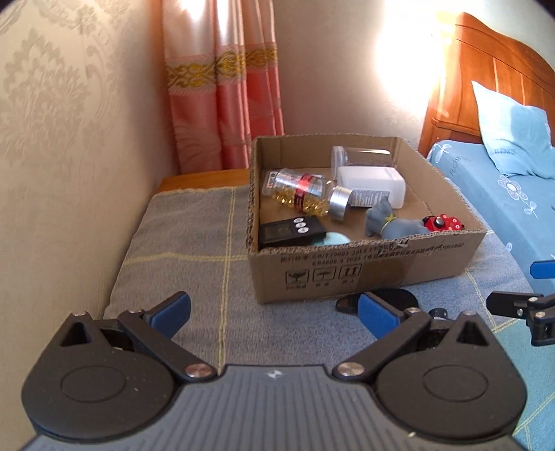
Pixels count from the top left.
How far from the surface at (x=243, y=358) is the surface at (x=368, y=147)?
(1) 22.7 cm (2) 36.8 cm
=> 2
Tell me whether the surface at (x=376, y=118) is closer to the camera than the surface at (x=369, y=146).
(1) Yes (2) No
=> 2
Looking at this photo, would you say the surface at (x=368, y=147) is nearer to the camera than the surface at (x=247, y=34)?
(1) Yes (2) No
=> 1
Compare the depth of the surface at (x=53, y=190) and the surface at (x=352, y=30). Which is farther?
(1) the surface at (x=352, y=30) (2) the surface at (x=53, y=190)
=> 1
